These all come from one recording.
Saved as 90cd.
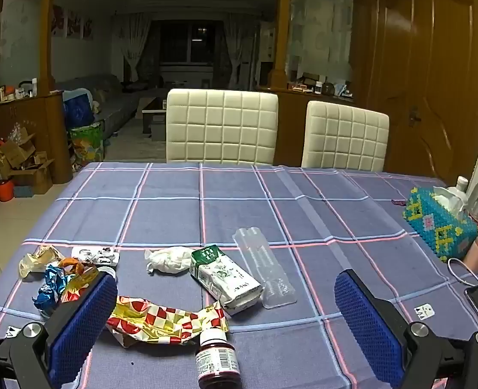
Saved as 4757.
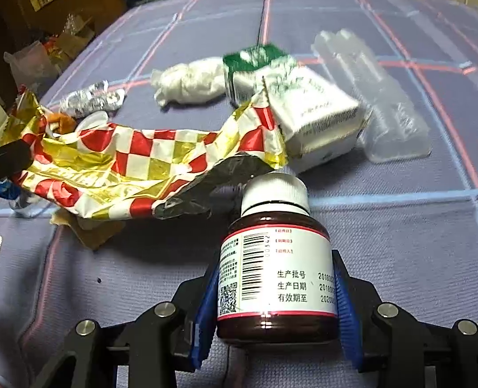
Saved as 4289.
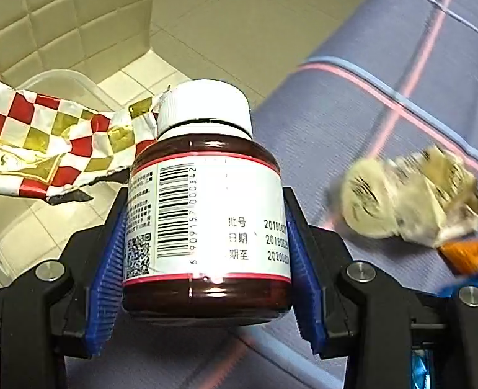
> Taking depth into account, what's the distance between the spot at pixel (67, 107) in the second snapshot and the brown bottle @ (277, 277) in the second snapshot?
11.0 inches.
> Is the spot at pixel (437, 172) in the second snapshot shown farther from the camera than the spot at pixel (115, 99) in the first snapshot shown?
No.
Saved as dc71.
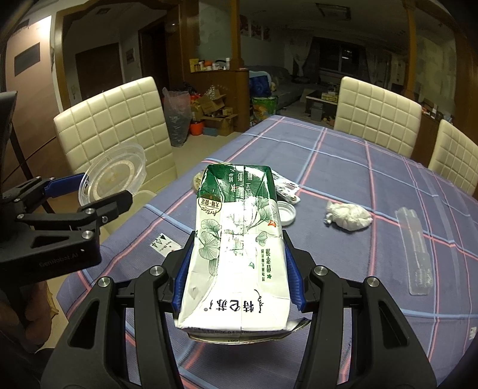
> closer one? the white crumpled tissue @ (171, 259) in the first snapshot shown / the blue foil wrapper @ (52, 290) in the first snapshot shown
The blue foil wrapper.
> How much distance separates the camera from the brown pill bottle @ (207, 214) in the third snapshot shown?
3.4 inches.
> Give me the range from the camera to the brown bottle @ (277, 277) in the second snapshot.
3.2 inches.
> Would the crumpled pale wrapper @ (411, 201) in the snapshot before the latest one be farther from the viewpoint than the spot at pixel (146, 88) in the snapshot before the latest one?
No.
